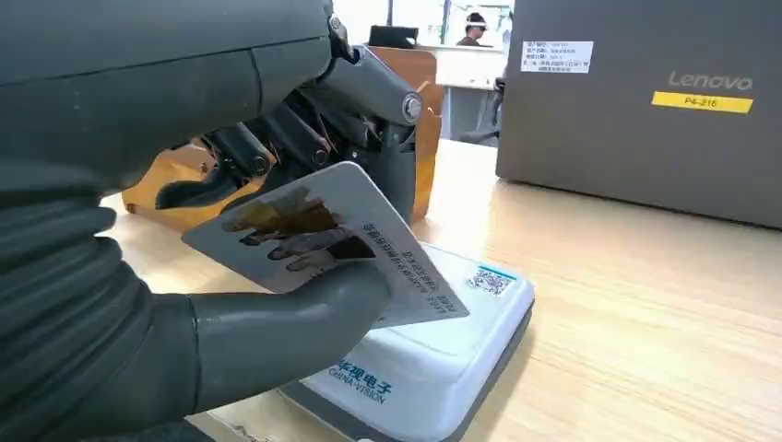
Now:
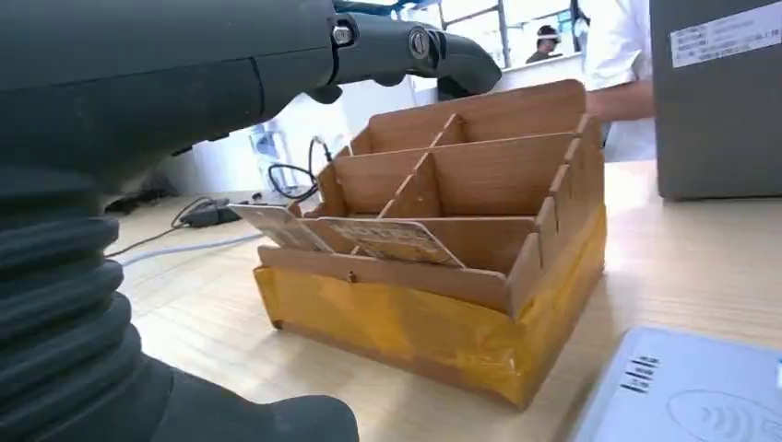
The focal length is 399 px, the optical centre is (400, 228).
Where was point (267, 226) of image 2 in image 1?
hidden
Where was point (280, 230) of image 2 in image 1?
hidden
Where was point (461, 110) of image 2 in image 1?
hidden
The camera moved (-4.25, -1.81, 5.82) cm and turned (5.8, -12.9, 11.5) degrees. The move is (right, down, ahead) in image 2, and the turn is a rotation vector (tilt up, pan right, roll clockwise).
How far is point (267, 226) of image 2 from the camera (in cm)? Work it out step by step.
Same point in image 1: hidden, so can't triangulate
Estimated depth ≈ 24.3 cm
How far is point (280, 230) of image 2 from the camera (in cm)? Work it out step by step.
Same point in image 1: hidden, so can't triangulate
Estimated depth ≈ 23.7 cm
